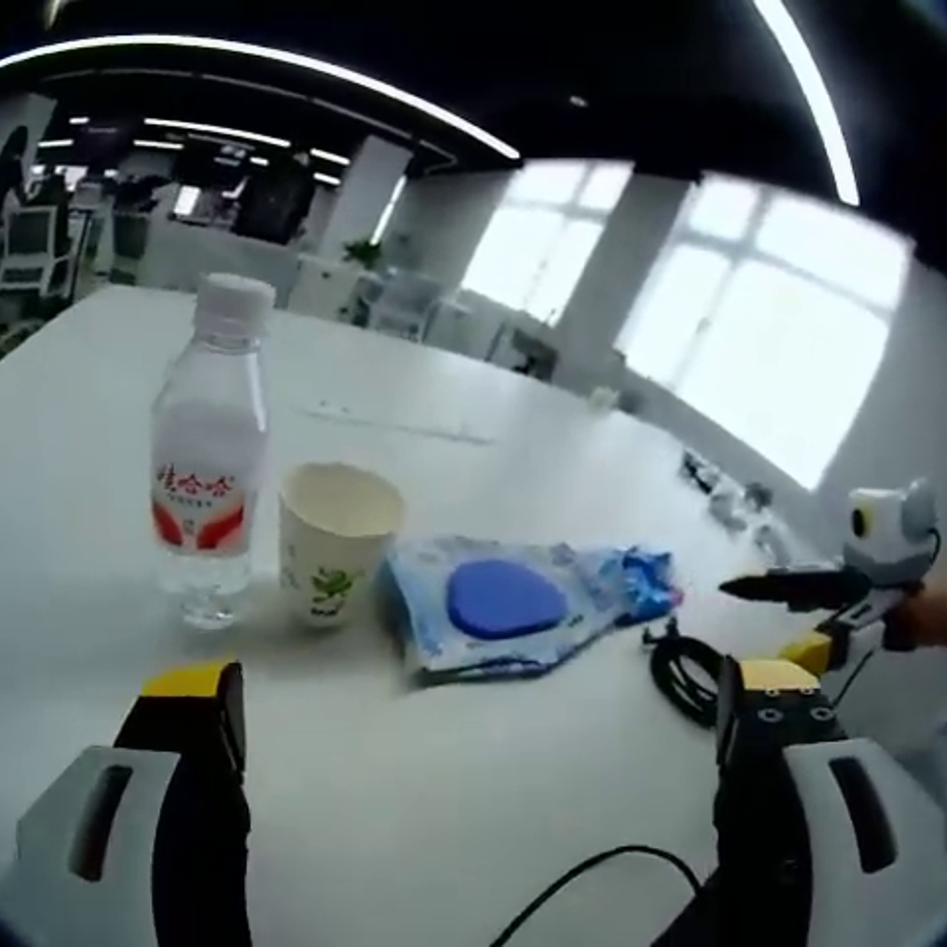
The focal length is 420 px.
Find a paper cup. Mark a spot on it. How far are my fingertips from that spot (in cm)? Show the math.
Where the fingertips would meet: pixel (458, 648), depth ≈ 12.4 cm
Paper cup: pixel (340, 511), depth ≈ 24.5 cm
Forward = object depth - fingertip depth = 24.5 - 12.4 = 12.1 cm
Right of the fingertips ≈ -7.4 cm
Down from the fingertips ≈ -3.5 cm
Distance = √(forward² + right² + down²) = √(12.1² + (-7.4)² + (-3.5)²) = 14.6 cm
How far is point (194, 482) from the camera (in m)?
0.141
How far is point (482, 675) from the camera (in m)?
0.248
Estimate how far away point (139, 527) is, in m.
0.217
